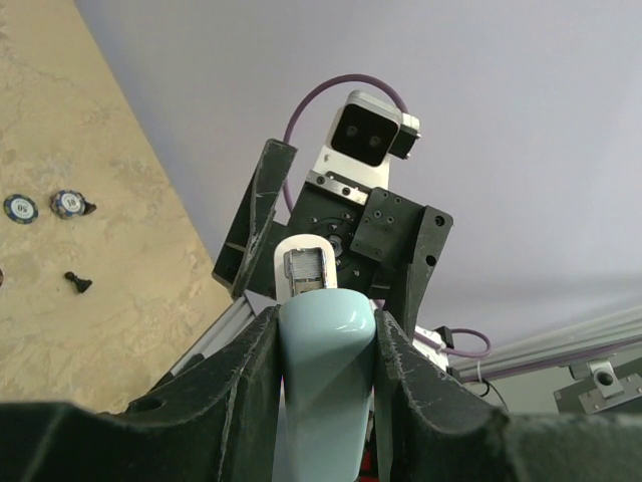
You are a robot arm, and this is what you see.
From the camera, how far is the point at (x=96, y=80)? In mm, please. Somewhere near 767 mm.
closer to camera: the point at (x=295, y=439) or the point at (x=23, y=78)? The point at (x=295, y=439) is closer to the camera.
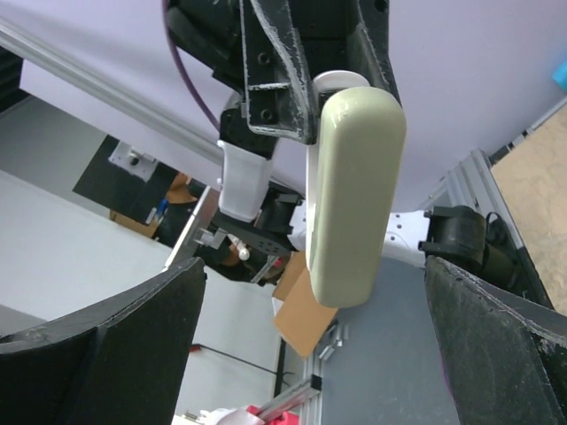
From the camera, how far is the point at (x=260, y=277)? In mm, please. Somewhere near 1800 mm.
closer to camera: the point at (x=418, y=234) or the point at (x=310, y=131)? The point at (x=310, y=131) is closer to the camera.
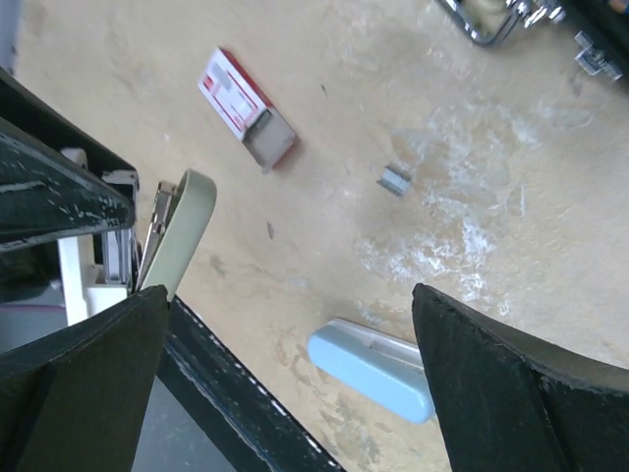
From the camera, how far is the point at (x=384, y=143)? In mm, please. Somewhere near 305 mm.
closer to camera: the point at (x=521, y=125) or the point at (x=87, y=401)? The point at (x=87, y=401) is closer to the camera.
